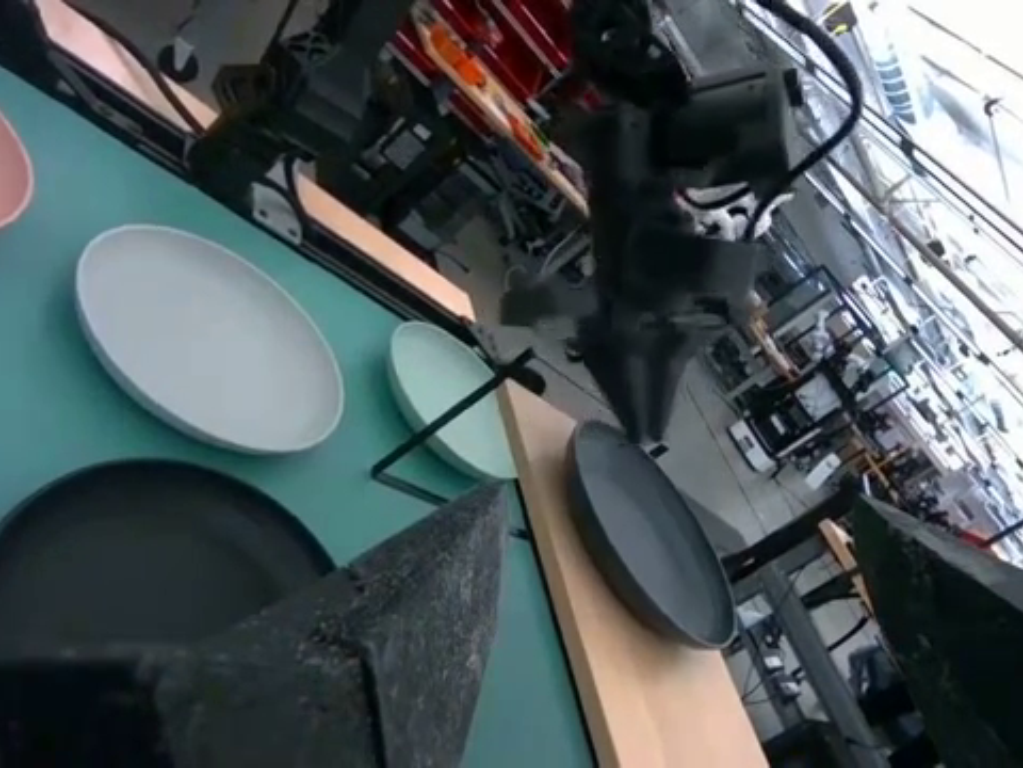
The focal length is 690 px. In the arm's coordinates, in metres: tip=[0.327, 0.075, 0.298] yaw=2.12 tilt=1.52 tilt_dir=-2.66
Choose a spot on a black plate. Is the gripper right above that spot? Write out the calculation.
Black plate: pixel (148, 551)
Spot straight below the gripper: below the image
Offset right in the image: about -0.043 m
Offset up in the image: about 0.203 m
Image right, in the arm's axes = (cos(yaw), sin(yaw)) = (cos(2.12), sin(2.12)) = (-0.522, 0.853)
Image up, in the arm's axes = (-sin(yaw), cos(yaw)) = (-0.853, -0.522)
Move = offset right * image right + offset up * image up = -0.043 * (-0.522, 0.853) + 0.203 * (-0.853, -0.522) = (-0.151, -0.143) m
Goal = tip + move = (0.327, 0.075) + (-0.151, -0.143) = (0.176, -0.068) m
Distance to move = sqrt((-0.151)^2 + (-0.143)^2) = 0.208 m
Lined up (within 0.02 m)? 0.208 >= 0.02, so no
